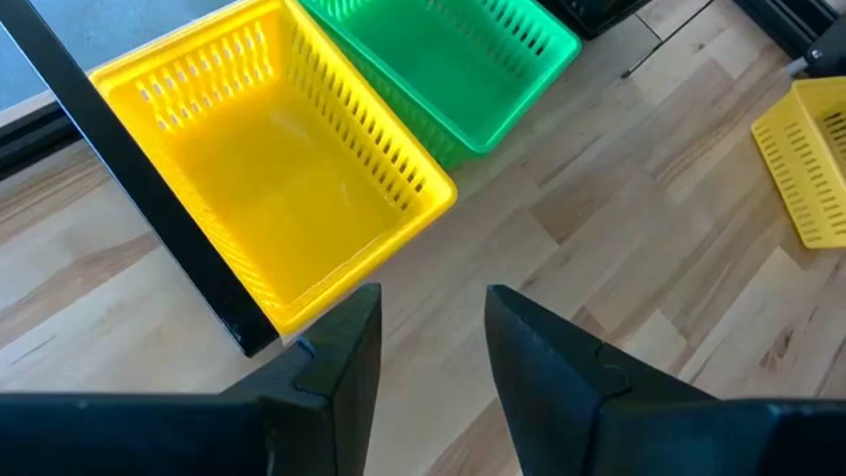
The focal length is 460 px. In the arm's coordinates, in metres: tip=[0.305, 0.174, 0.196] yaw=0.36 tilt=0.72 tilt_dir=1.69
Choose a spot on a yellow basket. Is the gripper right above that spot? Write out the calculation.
Yellow basket: at (264, 181)
Going straight down, the gripper lands at: (354, 360)
Offset right in the image ≈ -0.063 m
Offset up in the image ≈ 0.099 m
Image right, in the arm's axes = (cos(yaw), sin(yaw)) = (cos(0.36), sin(0.36)) = (0.936, 0.352)
Image up, in the arm's axes = (-sin(yaw), cos(yaw)) = (-0.352, 0.936)
Move = offset right * image right + offset up * image up = -0.063 * (0.936, 0.352) + 0.099 * (-0.352, 0.936) = (-0.094, 0.070) m
Goal = tip + move = (0.305, 0.174) + (-0.094, 0.070) = (0.211, 0.244) m
Distance to move = sqrt((-0.094)^2 + 0.070^2) = 0.117 m
Lined up (within 0.02 m)? 0.117 >= 0.02, so no
